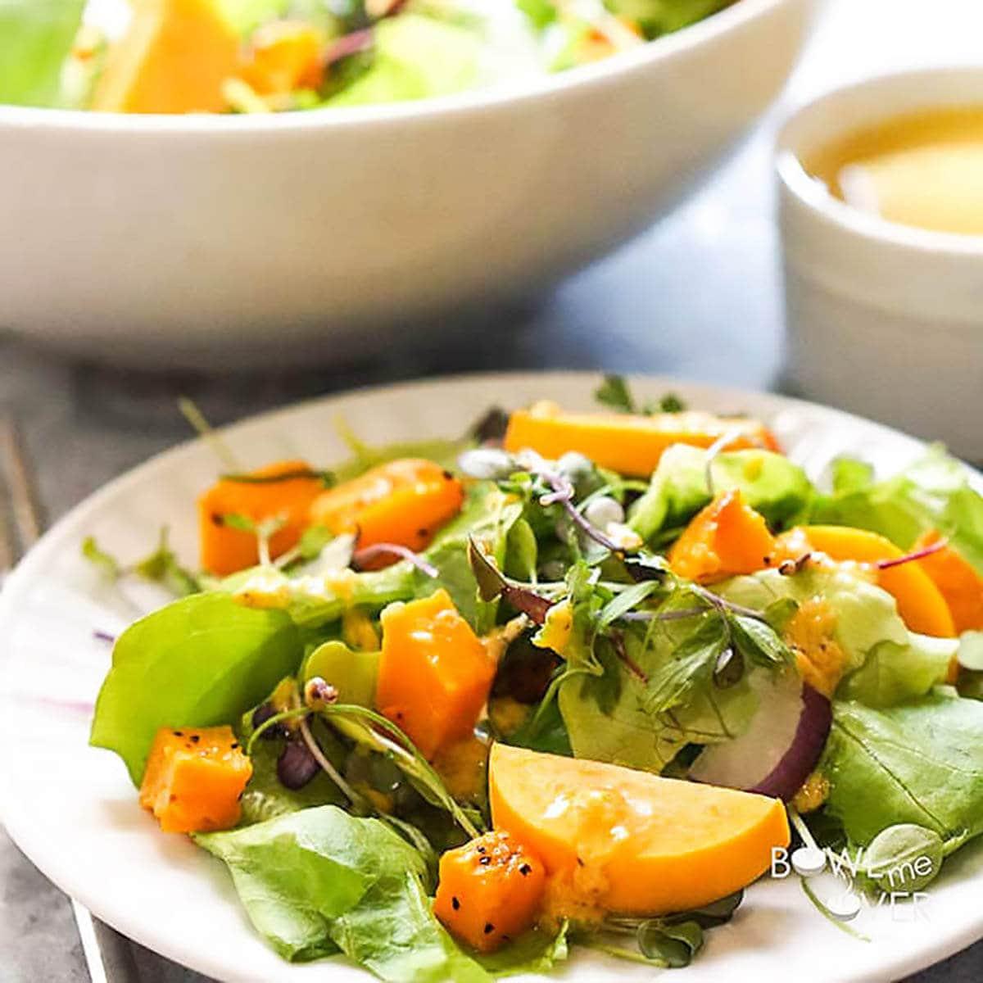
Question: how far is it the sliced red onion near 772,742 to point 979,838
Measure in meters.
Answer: 0.045 m

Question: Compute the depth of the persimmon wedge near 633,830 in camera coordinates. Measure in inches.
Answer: 19.9 in

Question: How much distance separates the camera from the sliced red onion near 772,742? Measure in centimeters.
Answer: 53.5 cm

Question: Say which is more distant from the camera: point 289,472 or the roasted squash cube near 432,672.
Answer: Point 289,472

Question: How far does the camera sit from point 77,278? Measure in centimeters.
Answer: 65.3 cm

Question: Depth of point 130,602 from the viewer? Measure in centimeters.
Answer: 62.1 cm

